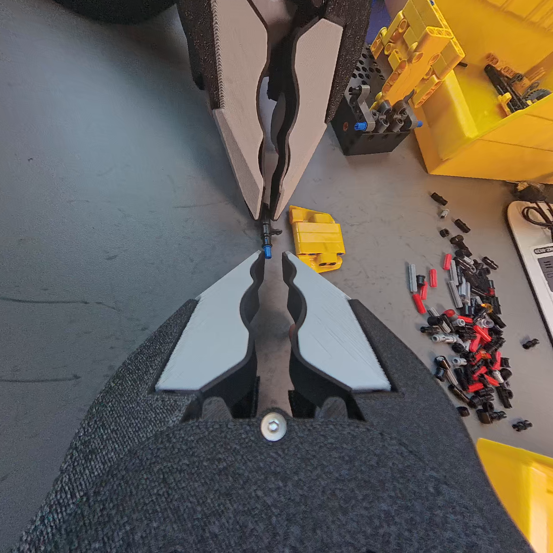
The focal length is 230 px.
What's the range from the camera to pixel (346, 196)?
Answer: Close to 19.8 cm.
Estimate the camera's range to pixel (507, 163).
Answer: About 23.0 cm.
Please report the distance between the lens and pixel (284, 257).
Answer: Roughly 13.7 cm from the viewpoint.
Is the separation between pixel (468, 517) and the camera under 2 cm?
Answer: no
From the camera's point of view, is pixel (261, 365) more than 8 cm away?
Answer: yes
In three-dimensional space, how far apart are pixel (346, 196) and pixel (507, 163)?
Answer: 17.7 cm or so.
